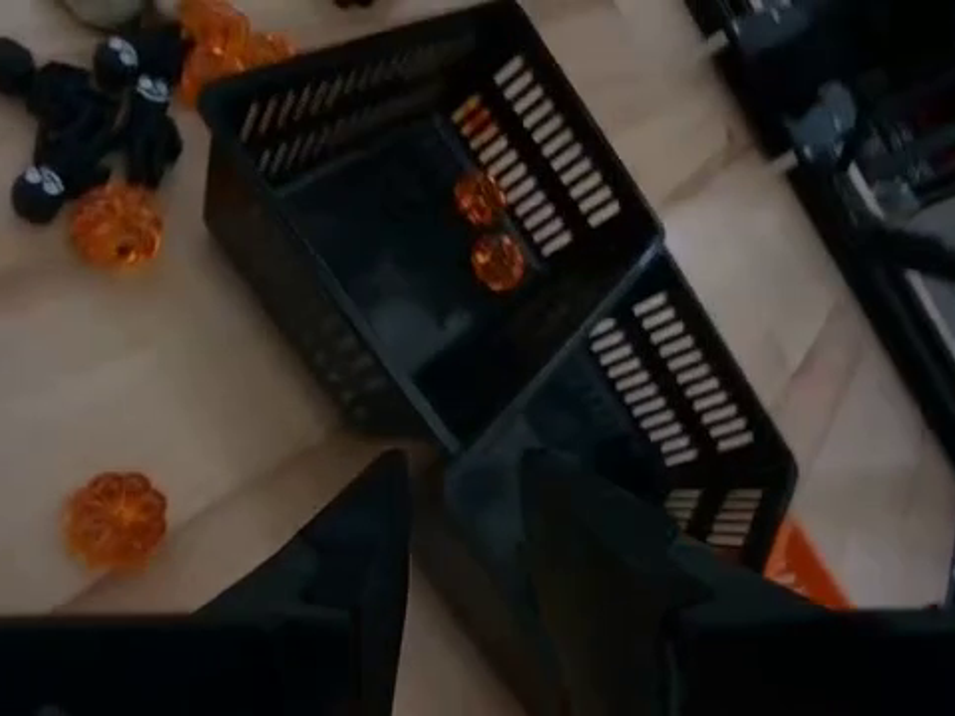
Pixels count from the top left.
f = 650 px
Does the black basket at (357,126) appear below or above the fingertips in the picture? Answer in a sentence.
The black basket at (357,126) appears above the fingertips in the picture.
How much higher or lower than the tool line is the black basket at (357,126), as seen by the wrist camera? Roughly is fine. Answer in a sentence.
It's 2in up.
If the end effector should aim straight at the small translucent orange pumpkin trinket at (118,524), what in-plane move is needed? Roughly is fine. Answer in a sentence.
That's 3in left and 1in down.
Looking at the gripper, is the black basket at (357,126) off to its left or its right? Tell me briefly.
Going by the photo, left.
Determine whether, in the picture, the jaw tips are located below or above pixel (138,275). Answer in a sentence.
The jaw tips appear below pixel (138,275) in the picture.
